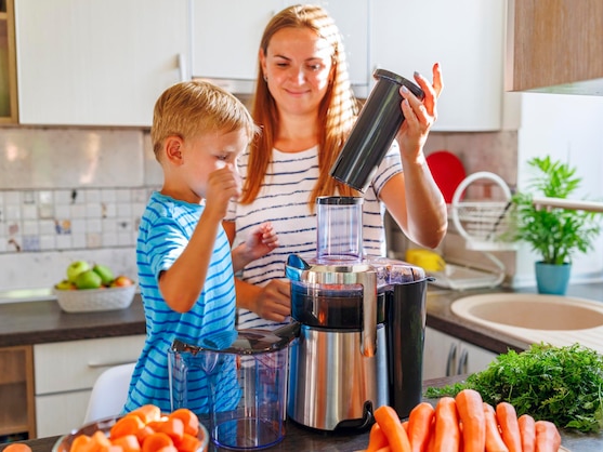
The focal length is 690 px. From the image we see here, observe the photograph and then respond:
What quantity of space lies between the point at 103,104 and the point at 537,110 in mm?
1402

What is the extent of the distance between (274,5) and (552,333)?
1296mm

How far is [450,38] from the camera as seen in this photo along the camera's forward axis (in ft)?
7.77

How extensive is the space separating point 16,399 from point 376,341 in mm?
1467

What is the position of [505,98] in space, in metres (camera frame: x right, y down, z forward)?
(0.70, -0.44, 2.40)

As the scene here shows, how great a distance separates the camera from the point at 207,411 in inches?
42.9

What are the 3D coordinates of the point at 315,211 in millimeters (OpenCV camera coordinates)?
(29, -30, 1416)

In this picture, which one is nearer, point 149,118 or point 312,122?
point 312,122

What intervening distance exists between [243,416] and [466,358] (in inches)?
38.9

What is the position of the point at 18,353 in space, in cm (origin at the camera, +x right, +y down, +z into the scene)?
(-85, 38, 208)

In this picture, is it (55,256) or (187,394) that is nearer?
(187,394)

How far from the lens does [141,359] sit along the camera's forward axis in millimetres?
1132

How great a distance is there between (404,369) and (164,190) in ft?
1.64

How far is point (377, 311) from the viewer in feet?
3.21

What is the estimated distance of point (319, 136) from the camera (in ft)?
4.76

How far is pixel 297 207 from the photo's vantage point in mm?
1438

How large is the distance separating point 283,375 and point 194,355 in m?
0.15

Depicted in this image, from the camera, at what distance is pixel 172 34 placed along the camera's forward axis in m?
2.13

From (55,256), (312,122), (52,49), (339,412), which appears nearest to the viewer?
(339,412)

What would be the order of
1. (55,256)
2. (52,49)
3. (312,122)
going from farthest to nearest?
(55,256), (52,49), (312,122)

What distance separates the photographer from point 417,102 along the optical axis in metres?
1.04

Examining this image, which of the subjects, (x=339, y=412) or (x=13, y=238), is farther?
(x=13, y=238)

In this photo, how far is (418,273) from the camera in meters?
1.02
